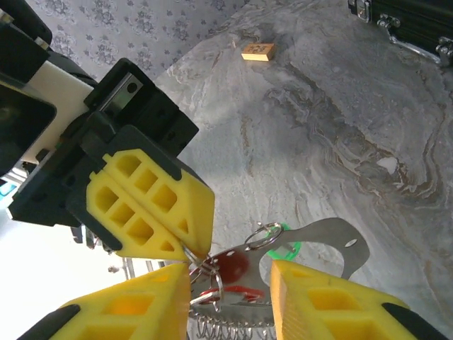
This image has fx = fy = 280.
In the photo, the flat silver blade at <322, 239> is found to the right of the gripper.
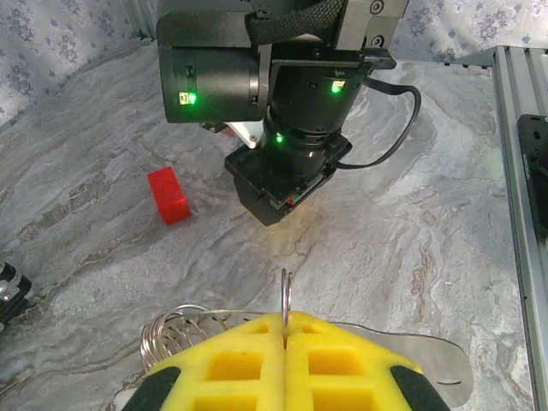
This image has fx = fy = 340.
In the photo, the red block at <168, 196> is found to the left of the gripper.
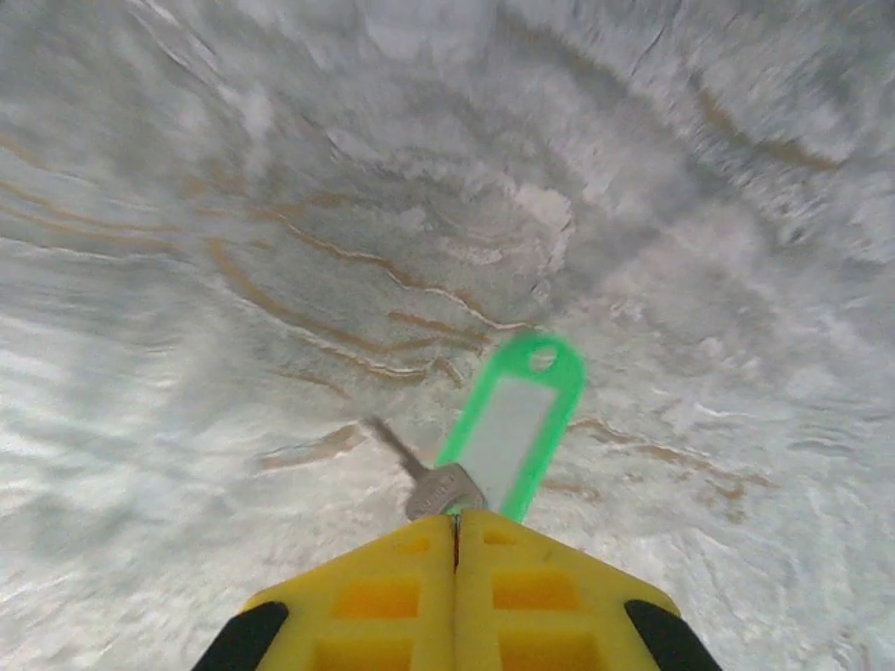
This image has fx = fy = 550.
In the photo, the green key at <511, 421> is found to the right of the gripper.
